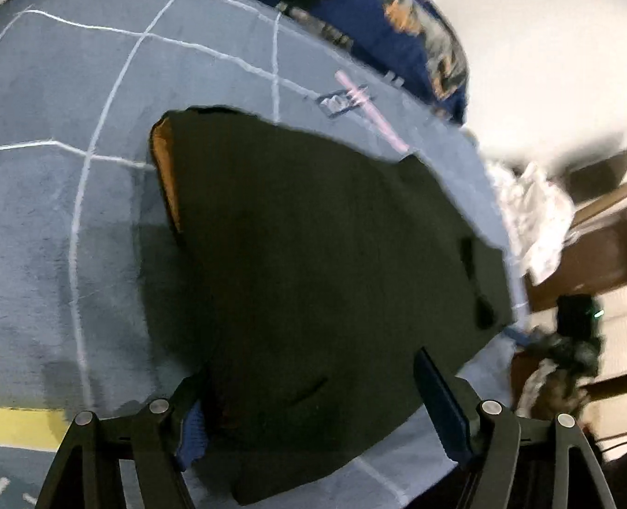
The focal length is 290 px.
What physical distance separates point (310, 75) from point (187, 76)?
0.483 ft

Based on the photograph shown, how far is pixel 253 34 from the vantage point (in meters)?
0.222

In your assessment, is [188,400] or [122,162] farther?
[122,162]

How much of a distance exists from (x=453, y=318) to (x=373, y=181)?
168mm

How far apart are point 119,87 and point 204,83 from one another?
6.4 cm

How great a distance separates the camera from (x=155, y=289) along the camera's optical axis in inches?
4.51

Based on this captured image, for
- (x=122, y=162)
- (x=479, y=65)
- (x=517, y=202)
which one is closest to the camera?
(x=122, y=162)

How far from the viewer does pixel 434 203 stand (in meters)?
0.310

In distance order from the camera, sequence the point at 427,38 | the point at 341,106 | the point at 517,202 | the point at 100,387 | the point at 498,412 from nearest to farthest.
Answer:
the point at 498,412 → the point at 100,387 → the point at 341,106 → the point at 427,38 → the point at 517,202

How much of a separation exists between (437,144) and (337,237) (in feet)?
1.363

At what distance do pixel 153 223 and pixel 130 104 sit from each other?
0.082 meters

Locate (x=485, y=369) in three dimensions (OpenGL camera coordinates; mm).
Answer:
(224, -146, -298)

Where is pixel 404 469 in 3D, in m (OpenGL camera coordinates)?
(0.054, -0.131, -0.130)

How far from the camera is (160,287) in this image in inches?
4.59

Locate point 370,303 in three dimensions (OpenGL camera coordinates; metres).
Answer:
(0.034, -0.029, -0.166)

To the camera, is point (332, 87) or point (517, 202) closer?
point (332, 87)

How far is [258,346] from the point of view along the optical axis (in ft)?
0.356

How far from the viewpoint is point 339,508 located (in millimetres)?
99

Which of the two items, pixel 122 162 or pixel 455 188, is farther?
pixel 455 188

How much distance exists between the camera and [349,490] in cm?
11.0

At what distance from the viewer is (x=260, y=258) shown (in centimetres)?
11.8

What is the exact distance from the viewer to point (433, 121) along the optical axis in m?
0.500

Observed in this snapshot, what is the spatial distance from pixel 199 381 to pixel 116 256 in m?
0.070
